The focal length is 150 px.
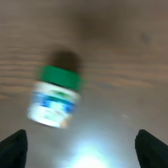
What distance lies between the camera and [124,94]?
278mm

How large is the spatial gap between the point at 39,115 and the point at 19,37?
0.157m

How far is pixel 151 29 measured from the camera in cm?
27.9

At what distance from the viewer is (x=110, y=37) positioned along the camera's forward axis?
280mm

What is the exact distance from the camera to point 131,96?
10.92 inches

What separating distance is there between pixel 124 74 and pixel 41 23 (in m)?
0.180

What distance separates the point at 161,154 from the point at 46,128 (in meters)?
0.242

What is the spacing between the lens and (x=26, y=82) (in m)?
0.282

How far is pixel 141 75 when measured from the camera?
278 millimetres

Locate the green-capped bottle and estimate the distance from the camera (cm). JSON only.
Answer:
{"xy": [54, 95], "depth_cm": 21.4}

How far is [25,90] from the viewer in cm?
28.2

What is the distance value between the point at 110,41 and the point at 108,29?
2.2 centimetres

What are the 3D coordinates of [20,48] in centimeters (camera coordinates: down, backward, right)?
(-6.7, -28.3, -12.0)

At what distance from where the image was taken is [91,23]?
28.1 cm

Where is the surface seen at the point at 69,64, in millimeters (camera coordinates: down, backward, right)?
(-36, -281, -27)
